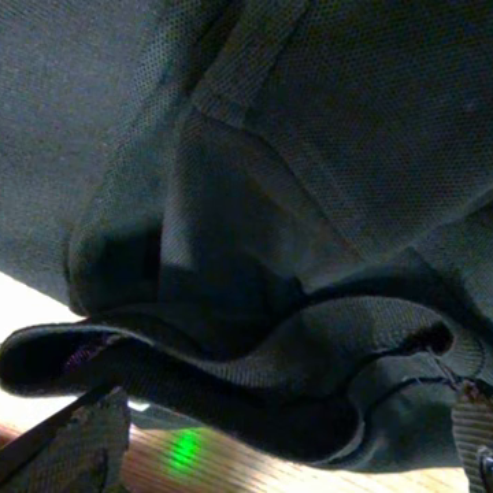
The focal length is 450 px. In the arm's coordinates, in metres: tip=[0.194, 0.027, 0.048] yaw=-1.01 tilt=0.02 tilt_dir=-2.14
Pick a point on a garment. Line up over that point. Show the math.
Garment: pixel (358, 203)
Going straight down, the gripper lands at: (288, 263)
Offset right in the picture: about 0.016 m
Offset up in the picture: about 0.037 m
Picture right, in the arm's axes = (cos(yaw), sin(yaw)) = (cos(-1.01), sin(-1.01)) = (0.532, -0.847)
Picture up, in the arm's axes = (-sin(yaw), cos(yaw)) = (0.847, 0.532)
Move = offset right * picture right + offset up * picture up = 0.016 * (0.532, -0.847) + 0.037 * (0.847, 0.532) = (0.040, 0.006) m
Goal = tip + move = (0.194, 0.027) + (0.040, 0.006) = (0.234, 0.033) m
Length of the move = sqrt(0.040^2 + 0.006^2) = 0.040 m
Lined up to begin with (within 0.02 m)? 0.040 >= 0.02, so no
